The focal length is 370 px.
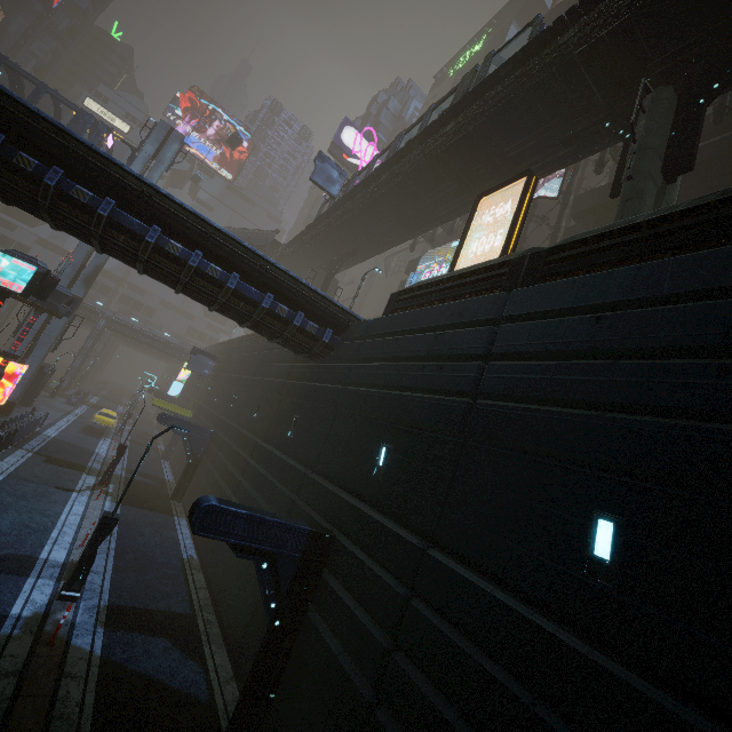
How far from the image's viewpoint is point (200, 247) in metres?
12.2

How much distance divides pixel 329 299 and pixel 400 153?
1291 cm

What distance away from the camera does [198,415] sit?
32.8 m

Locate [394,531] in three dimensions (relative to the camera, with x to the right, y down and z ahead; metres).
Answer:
(0.62, 3.66, 8.11)

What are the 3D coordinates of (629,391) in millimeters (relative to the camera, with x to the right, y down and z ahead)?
(4026, 393, 5590)

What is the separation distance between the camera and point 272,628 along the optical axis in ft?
29.1

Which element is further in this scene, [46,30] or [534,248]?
[46,30]

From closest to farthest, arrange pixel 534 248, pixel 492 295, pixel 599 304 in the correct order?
pixel 599 304, pixel 492 295, pixel 534 248

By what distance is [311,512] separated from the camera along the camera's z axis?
1114cm

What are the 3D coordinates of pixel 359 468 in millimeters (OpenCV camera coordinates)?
(-181, 2941, 10516)

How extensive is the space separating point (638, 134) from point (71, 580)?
71.2 ft

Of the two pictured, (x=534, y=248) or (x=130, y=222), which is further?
(x=130, y=222)

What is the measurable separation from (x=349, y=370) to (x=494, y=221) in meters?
8.98

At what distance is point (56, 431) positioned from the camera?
28641 mm

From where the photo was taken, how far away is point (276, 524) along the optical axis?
28.7 feet

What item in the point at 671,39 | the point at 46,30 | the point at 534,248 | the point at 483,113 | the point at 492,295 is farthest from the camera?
the point at 46,30

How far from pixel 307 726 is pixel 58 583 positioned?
9.12 m

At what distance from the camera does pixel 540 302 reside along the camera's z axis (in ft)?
25.4

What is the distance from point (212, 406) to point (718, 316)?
1235 inches

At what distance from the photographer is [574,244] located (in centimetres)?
841

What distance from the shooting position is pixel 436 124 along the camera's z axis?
1891cm

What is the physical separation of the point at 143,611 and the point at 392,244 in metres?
26.3

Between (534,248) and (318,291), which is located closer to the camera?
(534,248)
